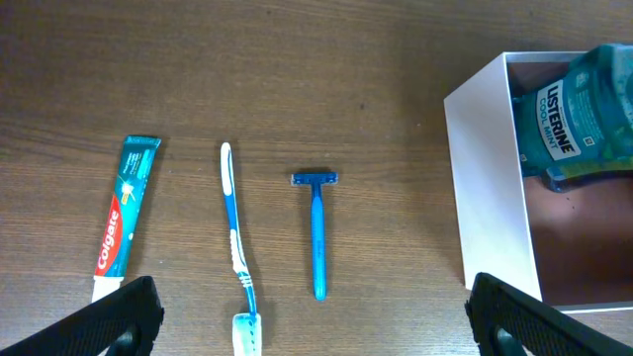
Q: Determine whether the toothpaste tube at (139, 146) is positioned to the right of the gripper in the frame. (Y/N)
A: N
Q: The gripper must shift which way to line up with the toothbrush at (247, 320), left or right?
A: left
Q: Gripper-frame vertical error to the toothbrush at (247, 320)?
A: down by 0.157 meters
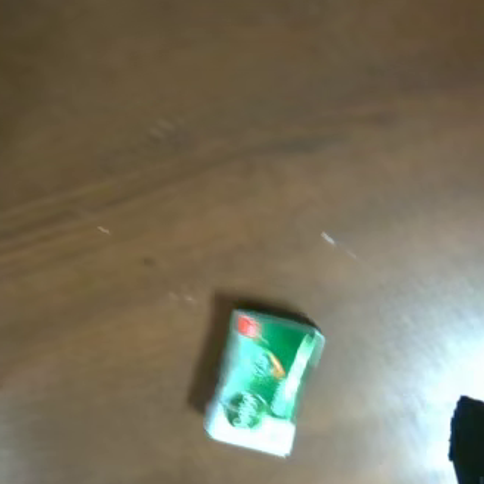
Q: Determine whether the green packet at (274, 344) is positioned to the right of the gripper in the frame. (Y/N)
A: Y
